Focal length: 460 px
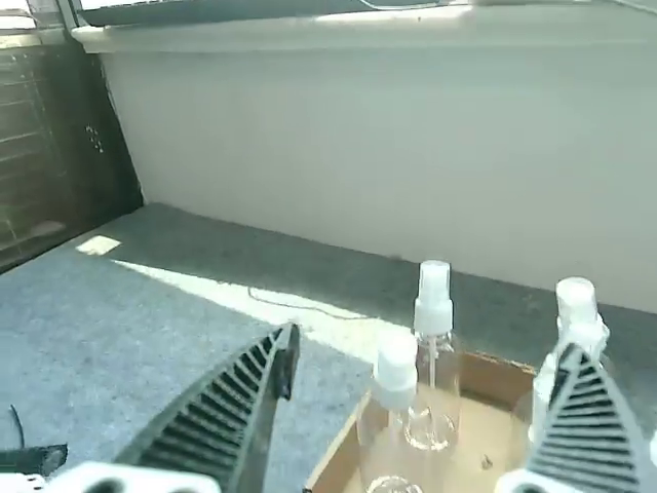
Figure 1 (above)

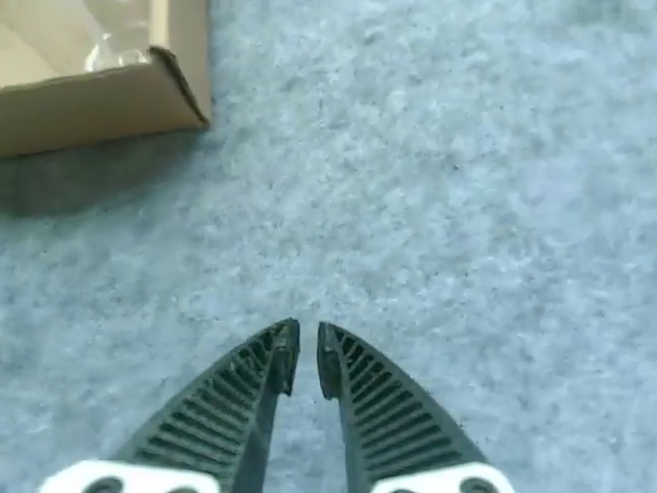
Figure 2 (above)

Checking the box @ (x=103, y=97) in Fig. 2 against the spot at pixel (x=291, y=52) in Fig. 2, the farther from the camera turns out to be the spot at pixel (x=291, y=52) in Fig. 2.
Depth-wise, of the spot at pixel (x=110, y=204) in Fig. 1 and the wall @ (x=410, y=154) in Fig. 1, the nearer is the wall @ (x=410, y=154) in Fig. 1.
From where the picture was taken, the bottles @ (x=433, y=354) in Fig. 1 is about 11.1in away.
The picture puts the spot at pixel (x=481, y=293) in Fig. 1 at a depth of 18.6in.
